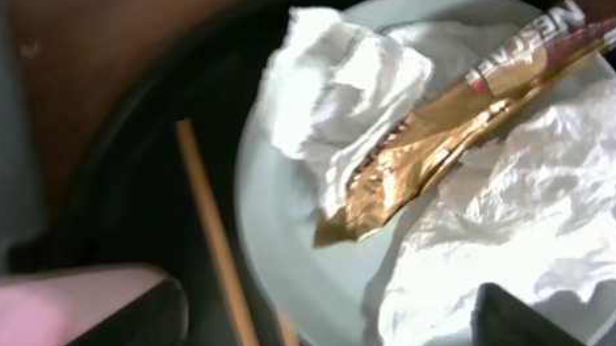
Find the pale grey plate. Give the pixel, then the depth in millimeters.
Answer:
[311,298], 222 millimeters

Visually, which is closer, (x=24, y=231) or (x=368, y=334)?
(x=368, y=334)

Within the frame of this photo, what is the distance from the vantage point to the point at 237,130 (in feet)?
0.798

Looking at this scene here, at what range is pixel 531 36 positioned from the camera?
0.566 feet

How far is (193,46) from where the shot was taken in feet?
0.768

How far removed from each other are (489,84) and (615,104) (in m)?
0.056

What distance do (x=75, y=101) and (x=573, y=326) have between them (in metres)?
0.304

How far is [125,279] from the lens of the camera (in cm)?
21.4

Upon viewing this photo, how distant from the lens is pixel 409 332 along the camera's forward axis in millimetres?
218

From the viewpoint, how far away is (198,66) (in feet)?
0.792

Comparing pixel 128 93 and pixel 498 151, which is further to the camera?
pixel 128 93

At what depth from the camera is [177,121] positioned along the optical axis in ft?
0.822

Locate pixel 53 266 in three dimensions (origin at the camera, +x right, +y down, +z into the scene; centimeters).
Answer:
(-14.5, 5.3, 25.2)

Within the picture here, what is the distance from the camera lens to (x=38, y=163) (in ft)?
0.903

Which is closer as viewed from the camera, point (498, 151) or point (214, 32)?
point (498, 151)

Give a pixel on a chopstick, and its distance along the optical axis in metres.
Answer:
(216, 245), 0.243 metres

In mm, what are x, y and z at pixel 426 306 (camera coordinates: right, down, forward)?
(60, 67, 217)

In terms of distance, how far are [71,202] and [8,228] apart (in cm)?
3.4

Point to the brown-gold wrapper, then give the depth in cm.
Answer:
(462, 109), 18.2 cm

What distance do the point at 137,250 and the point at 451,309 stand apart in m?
0.178
